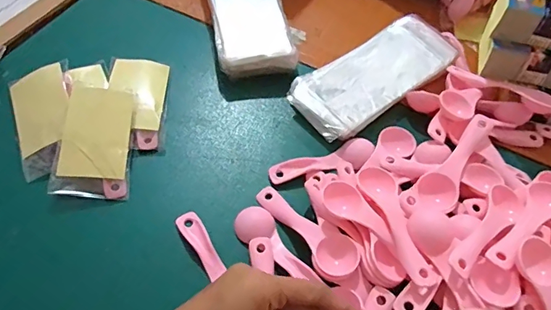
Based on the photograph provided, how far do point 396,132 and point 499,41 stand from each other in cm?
13.8

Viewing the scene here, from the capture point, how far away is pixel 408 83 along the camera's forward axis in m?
0.485

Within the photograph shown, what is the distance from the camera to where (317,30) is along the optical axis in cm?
55.1

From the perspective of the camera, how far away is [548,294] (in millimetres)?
342

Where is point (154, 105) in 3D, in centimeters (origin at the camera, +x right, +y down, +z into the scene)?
(-12.7, -5.2, 46.1)

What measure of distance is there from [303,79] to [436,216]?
7.82 inches

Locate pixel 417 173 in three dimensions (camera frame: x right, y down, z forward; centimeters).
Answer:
(13.3, 1.7, 42.3)

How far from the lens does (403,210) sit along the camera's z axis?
0.389 meters

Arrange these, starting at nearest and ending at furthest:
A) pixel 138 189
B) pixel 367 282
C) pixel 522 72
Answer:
1. pixel 367 282
2. pixel 138 189
3. pixel 522 72

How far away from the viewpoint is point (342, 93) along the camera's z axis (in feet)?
1.549

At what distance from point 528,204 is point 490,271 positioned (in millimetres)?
80

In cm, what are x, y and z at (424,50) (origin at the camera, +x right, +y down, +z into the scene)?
(16.8, -11.9, 50.5)

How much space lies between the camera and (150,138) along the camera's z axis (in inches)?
17.53

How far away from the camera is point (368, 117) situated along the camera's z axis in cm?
46.1

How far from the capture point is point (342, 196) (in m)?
0.391

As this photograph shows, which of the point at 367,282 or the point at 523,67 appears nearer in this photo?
the point at 367,282

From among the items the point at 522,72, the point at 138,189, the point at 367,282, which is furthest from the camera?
the point at 522,72

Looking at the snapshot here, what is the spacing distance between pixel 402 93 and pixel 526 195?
0.154 meters

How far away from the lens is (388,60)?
0.498m

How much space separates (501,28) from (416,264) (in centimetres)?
25.5

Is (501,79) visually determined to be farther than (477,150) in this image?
Yes

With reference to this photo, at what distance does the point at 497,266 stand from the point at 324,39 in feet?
1.039

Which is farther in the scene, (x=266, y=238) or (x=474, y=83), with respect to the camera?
(x=474, y=83)
